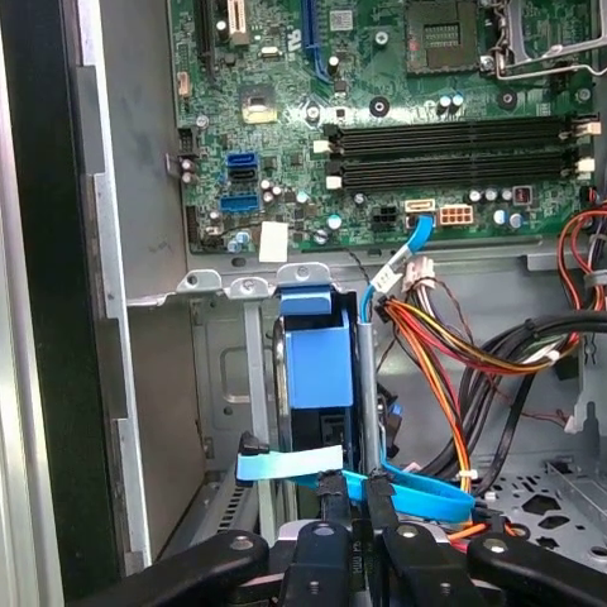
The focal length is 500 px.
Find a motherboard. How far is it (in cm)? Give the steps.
Position in the image: (339, 120)
Edges: (178, 128), (592, 109)
Size in the image = sqrt((592 - 178)^2 + (128 - 109)^2) = 414 px
Actual size: about 24.7 cm
Depth = focal length * actual size / size in the image = 500 * 24.7 / 414 = 29.8 cm
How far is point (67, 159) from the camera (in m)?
0.149
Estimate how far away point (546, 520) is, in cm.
26.5
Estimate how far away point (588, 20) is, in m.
0.288
